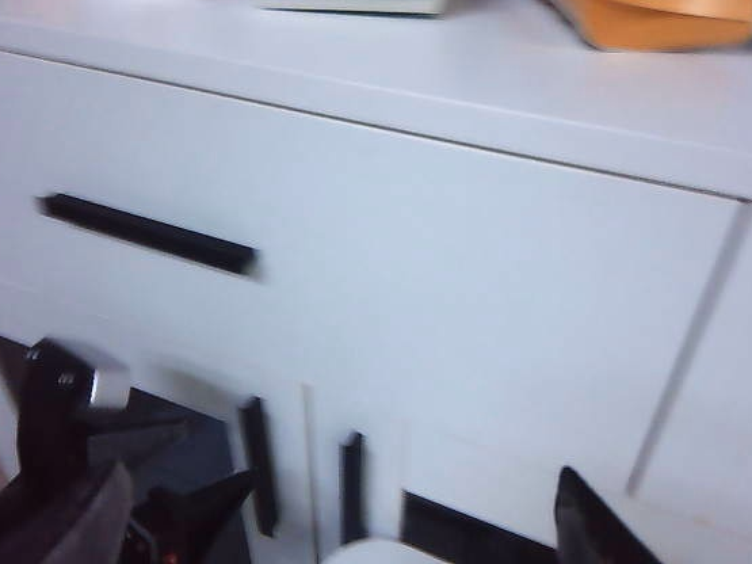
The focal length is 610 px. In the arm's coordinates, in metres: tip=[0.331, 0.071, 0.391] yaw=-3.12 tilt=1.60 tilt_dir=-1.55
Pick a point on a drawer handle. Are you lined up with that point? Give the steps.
Drawer handle: pixel (202, 248)
Going straight down, the gripper lands at: (342, 540)
Error right in the picture ≈ -0.103 m
Error up in the picture ≈ 0.230 m
Picture right, in the arm's axes = (cos(yaw), sin(yaw)) = (cos(-3.12), sin(-3.12)) = (-1.000, -0.022)
Picture up, in the arm's axes = (-sin(yaw), cos(yaw)) = (0.022, -1.000)
Move = error right × picture right + error up × picture up = -0.103 × (-1.000, -0.022) + 0.230 × (0.022, -1.000) = (0.108, -0.228) m
Target = tip + move = (0.331, 0.071) + (0.108, -0.228) = (0.439, -0.157) m
Distance to move = √(0.108² + (-0.228)²) = 0.252 m
Lined up (within 0.02 m)? 0.252 ≥ 0.02, so no
